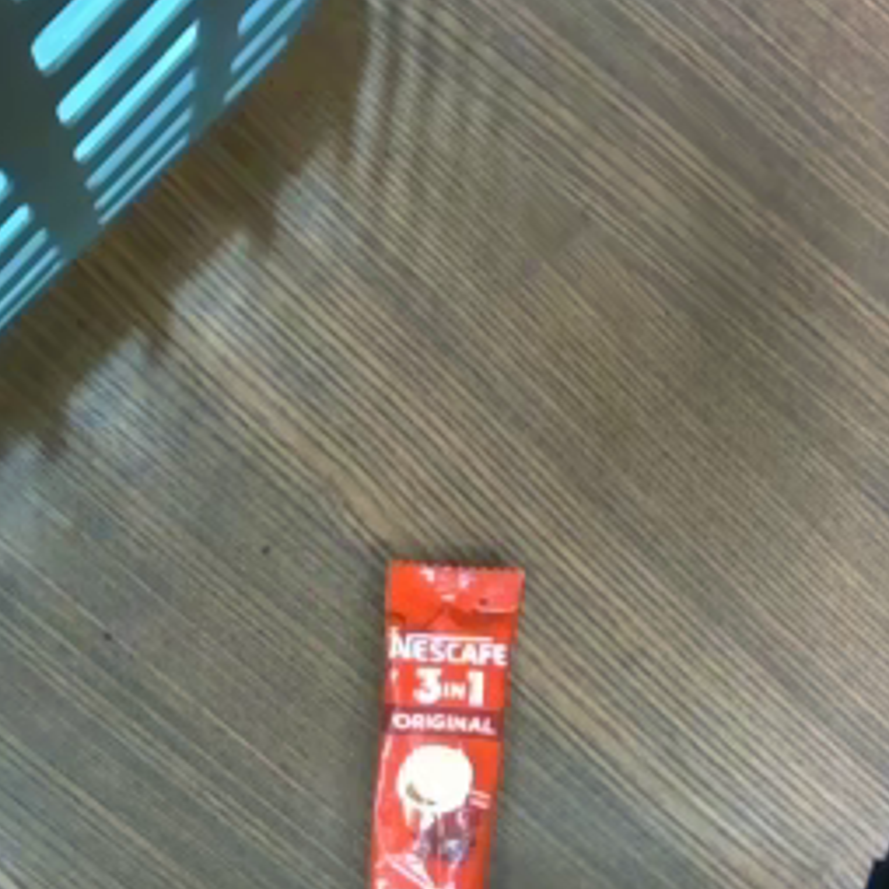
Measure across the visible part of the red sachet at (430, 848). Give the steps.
Physical size ≈ 2.8 cm
Edge pixels: (374, 842), (489, 855)
Size in pixels = √((489 - 374)² + (855 - 842)²) = 116 px
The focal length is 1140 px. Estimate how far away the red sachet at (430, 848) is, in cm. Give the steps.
Depth = focal length · physical size / size in pixels = 1140 · 2.8 / 116 = 27.5 cm
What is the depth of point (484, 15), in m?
0.291
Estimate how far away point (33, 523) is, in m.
0.286
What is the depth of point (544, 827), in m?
0.294
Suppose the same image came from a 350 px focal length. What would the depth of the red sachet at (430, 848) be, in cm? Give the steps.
Depth = focal length · physical size / size in pixels = 350 · 2.8 / 116 = 8.4 cm
